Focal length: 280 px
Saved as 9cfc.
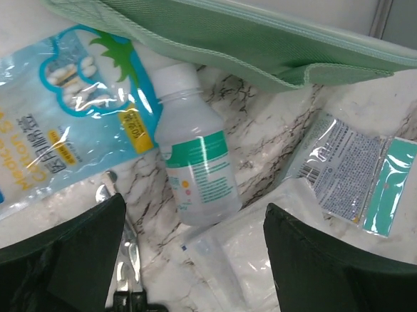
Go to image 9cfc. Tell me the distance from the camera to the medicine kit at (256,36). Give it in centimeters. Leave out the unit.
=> 12.9
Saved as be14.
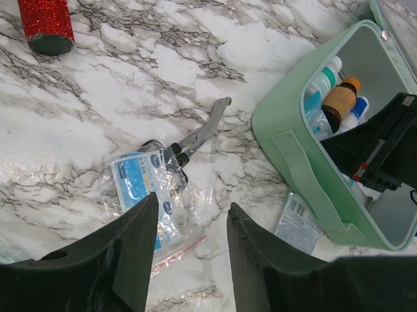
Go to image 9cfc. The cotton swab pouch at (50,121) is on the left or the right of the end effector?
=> left
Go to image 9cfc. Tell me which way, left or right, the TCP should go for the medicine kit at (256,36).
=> right
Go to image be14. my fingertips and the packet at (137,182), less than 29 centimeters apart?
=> Yes.
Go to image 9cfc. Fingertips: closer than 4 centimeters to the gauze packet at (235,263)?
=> No.
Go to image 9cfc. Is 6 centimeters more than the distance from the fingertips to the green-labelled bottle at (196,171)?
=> Yes.
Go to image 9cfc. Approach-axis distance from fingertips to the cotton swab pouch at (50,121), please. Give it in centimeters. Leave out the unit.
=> 6.0
